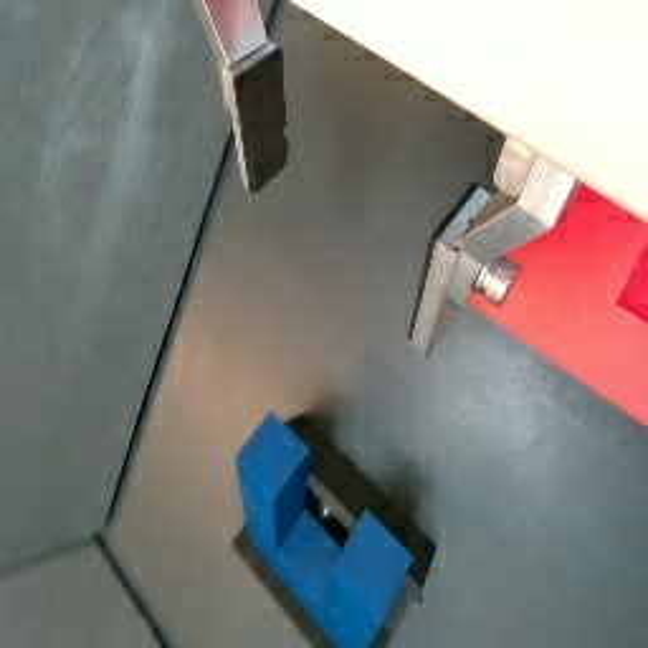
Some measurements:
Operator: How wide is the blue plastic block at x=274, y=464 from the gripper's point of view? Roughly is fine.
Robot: approximately 0.04 m
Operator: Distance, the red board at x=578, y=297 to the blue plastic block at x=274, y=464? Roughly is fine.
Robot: approximately 0.17 m
